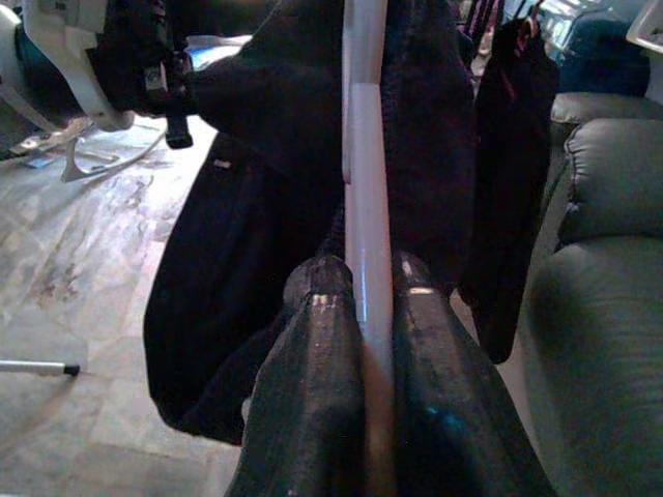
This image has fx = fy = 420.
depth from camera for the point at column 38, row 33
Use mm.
about 171 mm
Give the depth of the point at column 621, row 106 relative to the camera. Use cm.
about 79.8 cm
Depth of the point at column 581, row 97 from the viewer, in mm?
about 850 mm
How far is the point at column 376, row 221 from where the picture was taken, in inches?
about 3.4 in
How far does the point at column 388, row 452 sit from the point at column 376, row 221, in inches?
about 1.7 in
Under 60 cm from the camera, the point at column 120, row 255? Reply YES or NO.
NO
